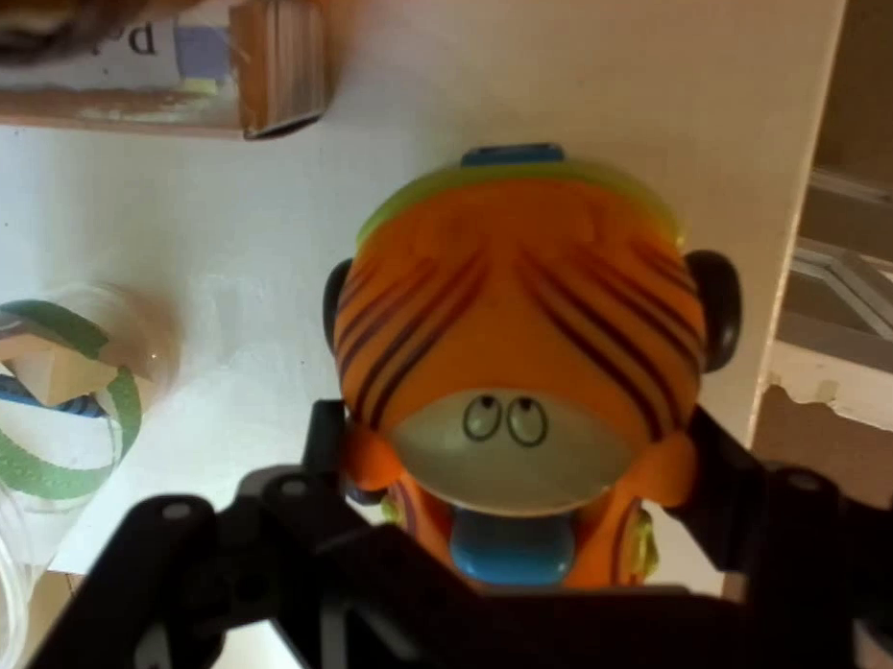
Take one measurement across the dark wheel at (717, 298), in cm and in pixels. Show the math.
Actual size: about 2.6 cm
Opposite edges: (709, 251), (728, 363)
Size in the image = sqrt((728 - 709)^2 + (363 - 251)^2) = 114 px
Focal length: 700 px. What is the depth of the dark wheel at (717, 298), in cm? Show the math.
Distance = focal length * actual size / size in the image = 700 * 2.6 / 114 = 16.0 cm
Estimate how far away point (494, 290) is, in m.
0.134
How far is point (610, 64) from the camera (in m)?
0.178
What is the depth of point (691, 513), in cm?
14.1
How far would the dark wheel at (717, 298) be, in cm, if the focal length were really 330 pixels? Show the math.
Distance = focal length * actual size / size in the image = 330 * 2.6 / 114 = 7.5 cm
